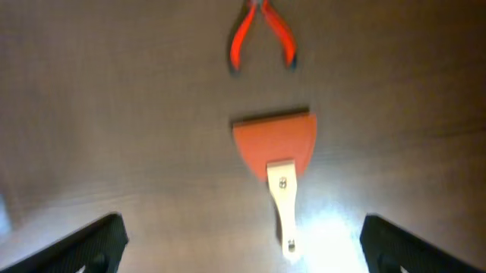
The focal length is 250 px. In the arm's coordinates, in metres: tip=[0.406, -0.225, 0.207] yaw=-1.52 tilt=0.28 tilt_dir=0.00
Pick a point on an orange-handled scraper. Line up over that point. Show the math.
Orange-handled scraper: at (276, 139)
Going straight down, the gripper lands at: (239, 141)
Offset right in the picture ≈ 0.043 m
Offset up in the picture ≈ 0.002 m
Picture right, in the arm's axes = (cos(yaw), sin(yaw)) = (cos(-1.52), sin(-1.52)) = (0.051, -0.999)
Picture up, in the arm's axes = (-sin(yaw), cos(yaw)) = (0.999, 0.051)
Move = offset right × picture right + offset up × picture up = 0.043 × (0.051, -0.999) + 0.002 × (0.999, 0.051) = (0.004, -0.043) m
Target = tip + move = (0.406, -0.225) + (0.004, -0.043) = (0.410, -0.268) m
Length of the move = √(0.004² + (-0.043)²) = 0.043 m
Lined up before moving (within 0.02 m)? 0.043 ≥ 0.02, so no
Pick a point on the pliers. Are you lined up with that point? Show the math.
Pliers: at (277, 23)
Going straight down, the gripper lands at: (239, 141)
Offset right in the picture ≈ 0.042 m
Offset up in the picture ≈ 0.133 m
Picture right, in the arm's axes = (cos(yaw), sin(yaw)) = (cos(-1.52), sin(-1.52)) = (0.051, -0.999)
Picture up, in the arm's axes = (-sin(yaw), cos(yaw)) = (0.999, 0.051)
Move = offset right × picture right + offset up × picture up = 0.042 × (0.051, -0.999) + 0.133 × (0.999, 0.051) = (0.135, -0.035) m
Target = tip + move = (0.406, -0.225) + (0.135, -0.035) = (0.541, -0.260) m
Length of the move = √(0.135² + (-0.035)²) = 0.139 m
Lined up (within 0.02 m)? 0.139 ≥ 0.02, so no
